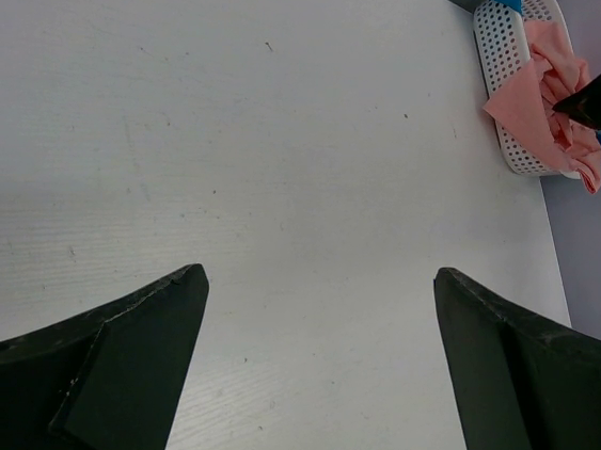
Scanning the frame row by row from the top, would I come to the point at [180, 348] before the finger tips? no
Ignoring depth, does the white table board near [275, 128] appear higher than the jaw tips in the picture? yes
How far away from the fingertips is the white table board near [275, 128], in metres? 0.273 metres
